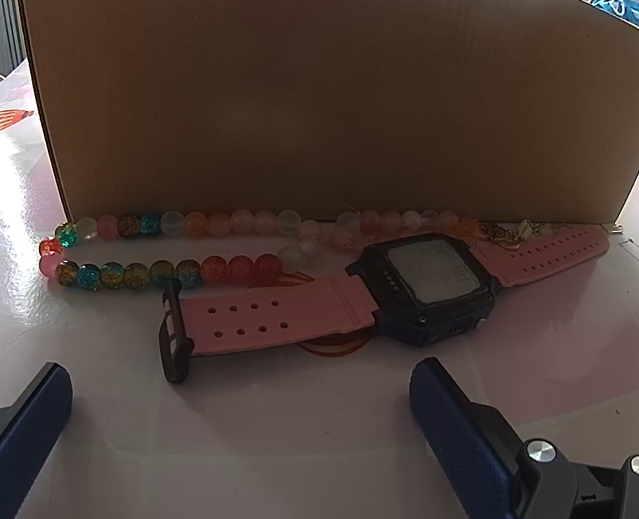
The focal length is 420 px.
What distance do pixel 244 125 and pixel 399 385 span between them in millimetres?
102

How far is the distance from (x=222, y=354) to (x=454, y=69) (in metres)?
0.128

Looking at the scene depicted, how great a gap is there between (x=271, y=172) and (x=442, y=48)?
0.081 meters

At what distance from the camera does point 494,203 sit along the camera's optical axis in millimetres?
186

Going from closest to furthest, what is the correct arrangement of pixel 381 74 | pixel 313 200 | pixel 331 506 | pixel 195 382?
pixel 331 506, pixel 195 382, pixel 381 74, pixel 313 200

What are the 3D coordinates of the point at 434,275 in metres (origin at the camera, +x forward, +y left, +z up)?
(0.141, -0.040, -0.005)

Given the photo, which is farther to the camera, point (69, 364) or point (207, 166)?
point (207, 166)

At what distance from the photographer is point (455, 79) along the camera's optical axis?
0.468 ft

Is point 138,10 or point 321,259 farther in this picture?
point 321,259

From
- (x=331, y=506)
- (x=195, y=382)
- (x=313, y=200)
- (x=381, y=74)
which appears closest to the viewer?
(x=331, y=506)

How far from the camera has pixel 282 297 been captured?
0.131 m

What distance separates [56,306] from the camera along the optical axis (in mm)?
125

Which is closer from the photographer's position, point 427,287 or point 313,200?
point 427,287

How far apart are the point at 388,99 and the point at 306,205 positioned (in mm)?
54

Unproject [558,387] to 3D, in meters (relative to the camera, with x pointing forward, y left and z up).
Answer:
(0.130, -0.089, -0.045)

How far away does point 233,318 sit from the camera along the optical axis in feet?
0.398

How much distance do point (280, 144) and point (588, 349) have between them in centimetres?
15.0

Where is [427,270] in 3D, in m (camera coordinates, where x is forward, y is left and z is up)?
(0.143, -0.038, -0.004)

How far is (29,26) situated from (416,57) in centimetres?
13.7

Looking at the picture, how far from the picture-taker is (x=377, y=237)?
0.171 metres

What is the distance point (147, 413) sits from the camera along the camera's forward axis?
10.4cm

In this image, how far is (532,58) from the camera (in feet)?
0.457

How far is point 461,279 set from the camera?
0.466 feet
